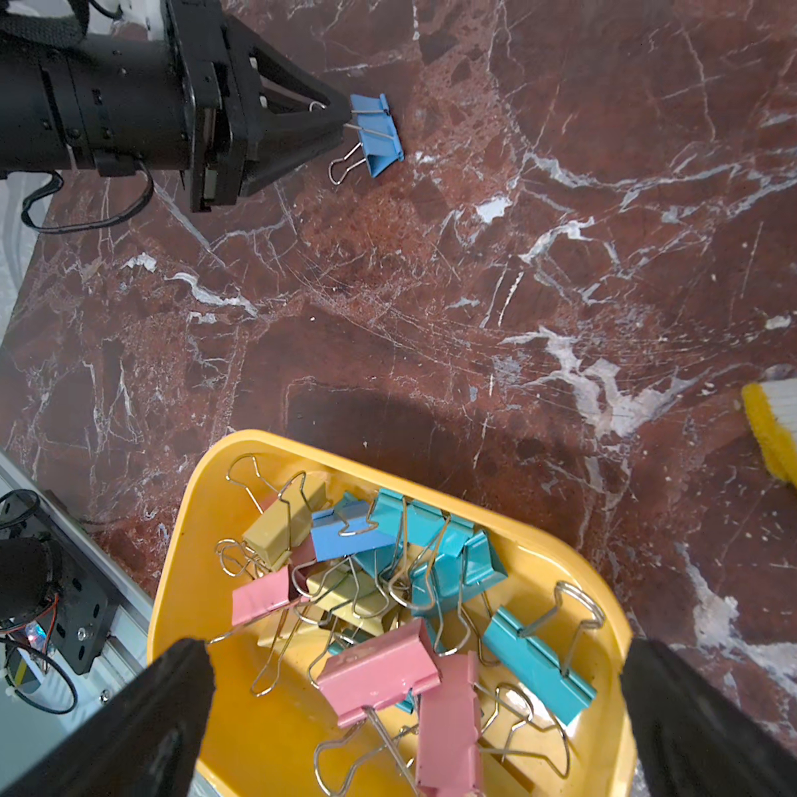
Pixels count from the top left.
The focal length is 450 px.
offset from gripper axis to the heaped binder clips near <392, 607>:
14 mm to the left / 114 mm down
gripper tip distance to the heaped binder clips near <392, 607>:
158 mm
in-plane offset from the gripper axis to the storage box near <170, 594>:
145 mm to the left / 124 mm down
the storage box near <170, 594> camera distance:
263 mm
